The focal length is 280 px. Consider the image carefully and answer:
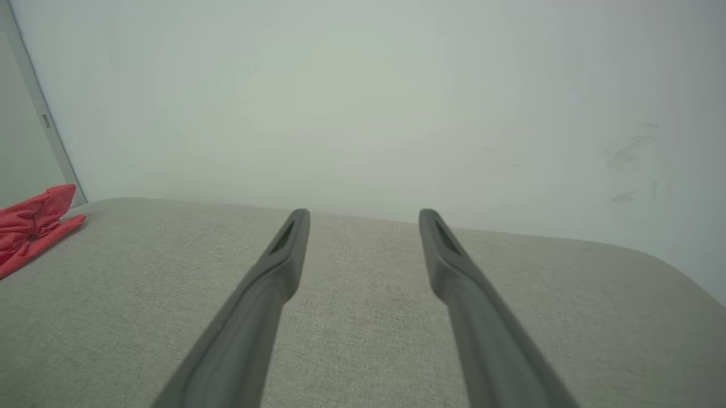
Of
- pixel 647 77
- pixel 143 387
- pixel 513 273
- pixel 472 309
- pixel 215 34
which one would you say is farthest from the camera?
pixel 215 34

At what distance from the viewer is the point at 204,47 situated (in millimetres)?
587

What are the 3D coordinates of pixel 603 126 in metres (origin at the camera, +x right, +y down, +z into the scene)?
(0.435, -0.136, 0.479)

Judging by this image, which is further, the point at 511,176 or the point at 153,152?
the point at 153,152

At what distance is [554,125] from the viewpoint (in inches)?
19.60

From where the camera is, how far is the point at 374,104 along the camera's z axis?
0.554 metres

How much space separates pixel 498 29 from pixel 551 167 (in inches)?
10.71

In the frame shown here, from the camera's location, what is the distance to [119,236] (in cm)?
41.5

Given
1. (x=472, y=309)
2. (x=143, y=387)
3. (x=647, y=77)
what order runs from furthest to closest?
(x=647, y=77) → (x=143, y=387) → (x=472, y=309)

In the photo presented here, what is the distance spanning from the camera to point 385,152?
586 mm

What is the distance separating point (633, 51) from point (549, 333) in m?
0.494

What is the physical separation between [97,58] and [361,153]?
70.8cm

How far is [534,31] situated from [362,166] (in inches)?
15.35

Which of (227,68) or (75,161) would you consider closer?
(227,68)

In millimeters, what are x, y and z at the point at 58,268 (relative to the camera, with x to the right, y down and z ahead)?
(-395, 88, 338)

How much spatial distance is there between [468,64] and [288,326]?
1.659 ft

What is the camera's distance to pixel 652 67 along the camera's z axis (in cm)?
43.0

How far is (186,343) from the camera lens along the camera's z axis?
24.5 centimetres

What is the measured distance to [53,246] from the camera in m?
0.392

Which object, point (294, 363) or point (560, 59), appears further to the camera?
point (560, 59)

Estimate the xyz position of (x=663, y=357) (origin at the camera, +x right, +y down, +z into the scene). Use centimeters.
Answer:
(27.1, 14.0, 22.8)

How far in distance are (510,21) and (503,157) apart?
0.771 feet

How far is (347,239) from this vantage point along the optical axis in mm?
406
